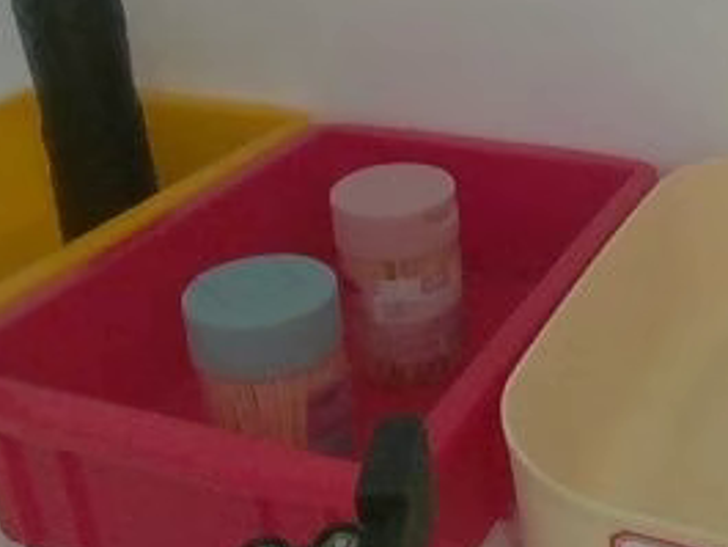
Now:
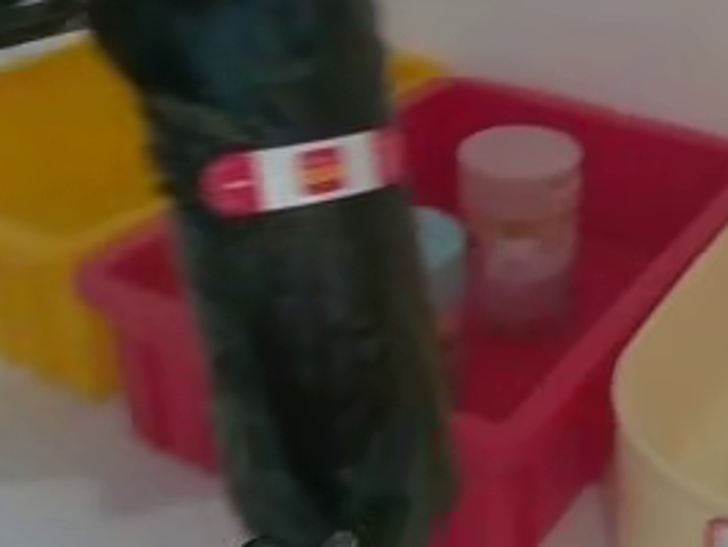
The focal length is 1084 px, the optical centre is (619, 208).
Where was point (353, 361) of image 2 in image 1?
moved
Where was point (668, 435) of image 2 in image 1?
[573, 458]
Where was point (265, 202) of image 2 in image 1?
moved
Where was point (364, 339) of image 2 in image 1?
moved
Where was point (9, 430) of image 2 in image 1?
out of view
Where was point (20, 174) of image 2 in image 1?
out of view
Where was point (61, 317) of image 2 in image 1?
out of view
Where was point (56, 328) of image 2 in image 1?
out of view
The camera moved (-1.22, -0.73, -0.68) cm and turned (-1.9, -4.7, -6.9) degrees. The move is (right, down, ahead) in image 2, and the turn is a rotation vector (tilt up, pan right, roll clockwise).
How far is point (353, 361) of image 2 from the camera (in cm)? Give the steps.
Same point in image 1: it moved, so can't triangulate
Estimated depth ~ 18.8 cm
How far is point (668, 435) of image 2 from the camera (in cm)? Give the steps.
Same point in image 1: (573, 458)
Lens distortion: small
Corrected for the turn = (573, 458) rotated by (1.9, 4.7, 6.9) degrees = (634, 418)
Shift in x = 634 - 668 = -34 px
Pixels from centre = 634 - 619 = 15 px
Depth = (focal length * move right - pixels from centre * move ahead) / shift = (1084 * (-1.22) - 15 * (-0.68)) / (-34) = (-1322.48 - (-10.2)) / (-34) = -1312.28 / (-34) = 38.6 cm
